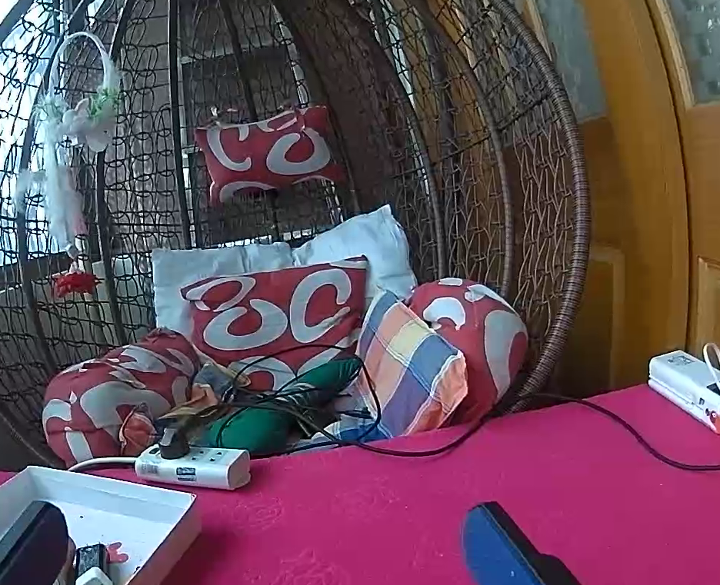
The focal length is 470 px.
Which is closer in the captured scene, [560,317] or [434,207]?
[560,317]

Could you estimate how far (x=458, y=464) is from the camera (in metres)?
0.457

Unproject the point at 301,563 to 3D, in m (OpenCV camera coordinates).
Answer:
(-0.041, 0.219, 0.339)

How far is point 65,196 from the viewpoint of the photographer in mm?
643

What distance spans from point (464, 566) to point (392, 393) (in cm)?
31.0

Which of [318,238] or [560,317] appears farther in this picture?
[318,238]

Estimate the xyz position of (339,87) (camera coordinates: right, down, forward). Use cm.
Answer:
(-2.8, -47.3, 101.8)

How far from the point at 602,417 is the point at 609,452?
0.234 ft

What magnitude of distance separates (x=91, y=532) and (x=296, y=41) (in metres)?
0.983

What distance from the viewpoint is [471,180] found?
900mm

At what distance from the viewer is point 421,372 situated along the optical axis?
1.873ft

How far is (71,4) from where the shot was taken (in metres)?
0.632

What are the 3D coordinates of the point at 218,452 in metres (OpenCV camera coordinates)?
(-0.153, 0.175, 0.481)

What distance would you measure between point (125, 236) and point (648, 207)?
1.016 meters

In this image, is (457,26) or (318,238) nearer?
(457,26)

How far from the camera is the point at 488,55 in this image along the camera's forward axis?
71.0 centimetres

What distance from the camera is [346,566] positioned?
0.332m

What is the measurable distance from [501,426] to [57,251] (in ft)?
2.769

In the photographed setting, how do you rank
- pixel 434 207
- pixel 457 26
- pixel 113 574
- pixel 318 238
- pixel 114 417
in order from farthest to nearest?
pixel 318 238 > pixel 434 207 > pixel 457 26 > pixel 114 417 > pixel 113 574

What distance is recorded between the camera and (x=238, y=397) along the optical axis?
0.814 meters

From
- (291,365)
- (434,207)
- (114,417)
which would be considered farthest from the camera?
(434,207)

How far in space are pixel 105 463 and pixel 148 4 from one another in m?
0.870

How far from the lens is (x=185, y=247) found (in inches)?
42.07
